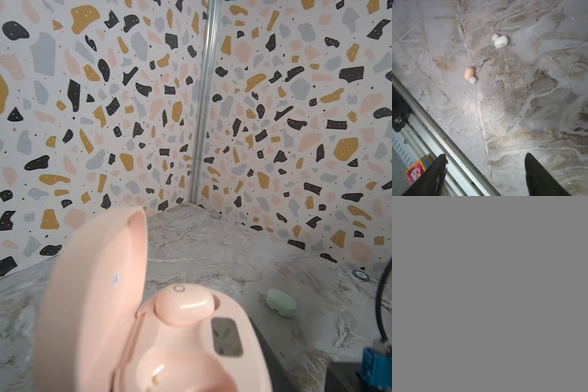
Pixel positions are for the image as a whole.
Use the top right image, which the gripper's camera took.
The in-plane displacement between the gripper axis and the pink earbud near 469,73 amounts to 3 cm to the left and 4 cm up.
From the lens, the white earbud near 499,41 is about 17 cm away.
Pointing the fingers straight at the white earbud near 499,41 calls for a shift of 2 cm to the right and 8 cm up.
